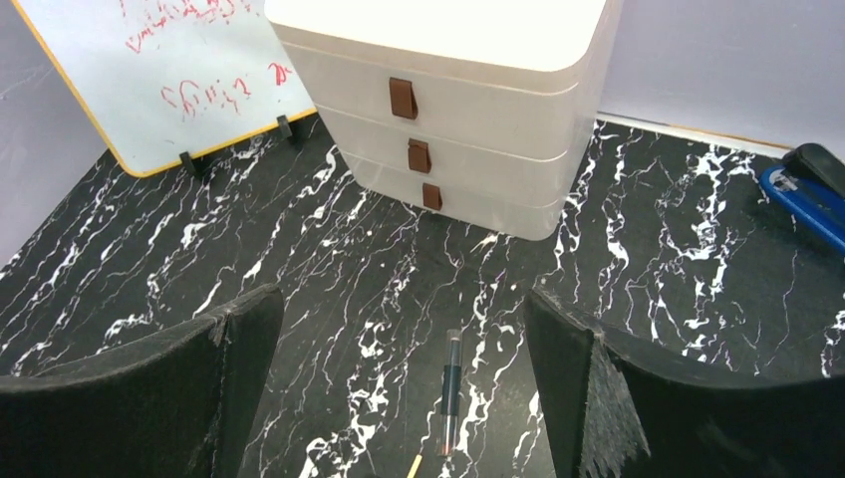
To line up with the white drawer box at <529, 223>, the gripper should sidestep right.
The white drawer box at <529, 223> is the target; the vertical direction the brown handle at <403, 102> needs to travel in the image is down.
